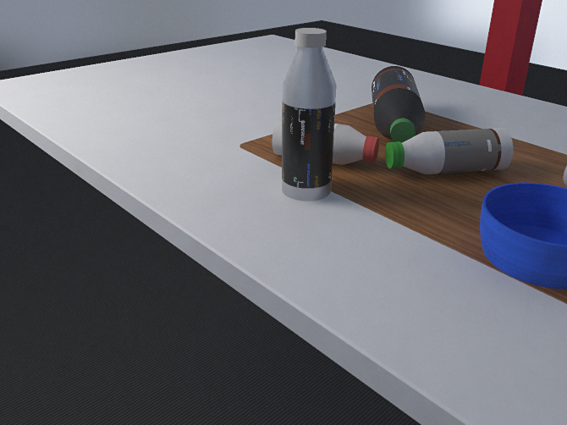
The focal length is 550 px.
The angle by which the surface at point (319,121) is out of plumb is 0°.
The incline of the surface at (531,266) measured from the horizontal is 80°.
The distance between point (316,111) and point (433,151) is 0.159 m.
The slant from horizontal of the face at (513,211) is 79°.
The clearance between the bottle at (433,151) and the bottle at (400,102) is 0.016 m.
